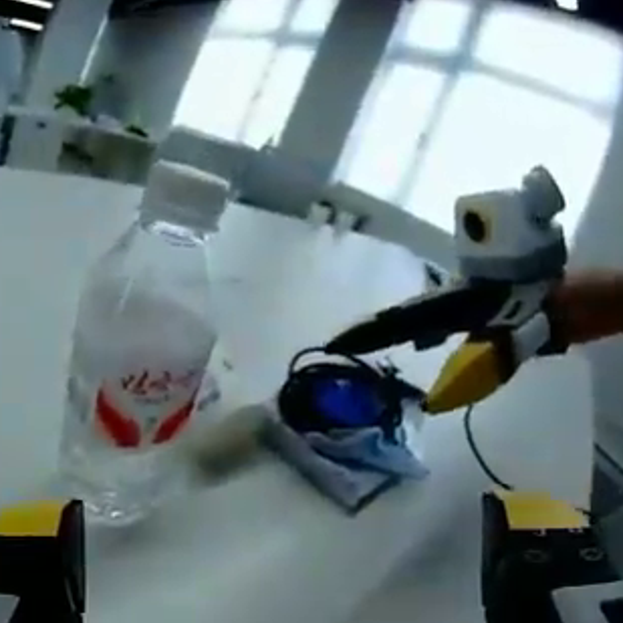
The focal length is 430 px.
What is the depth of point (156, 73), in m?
4.402
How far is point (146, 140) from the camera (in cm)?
313.9
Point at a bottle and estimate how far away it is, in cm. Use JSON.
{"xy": [144, 337], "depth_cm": 15.1}
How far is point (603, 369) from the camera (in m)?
1.906
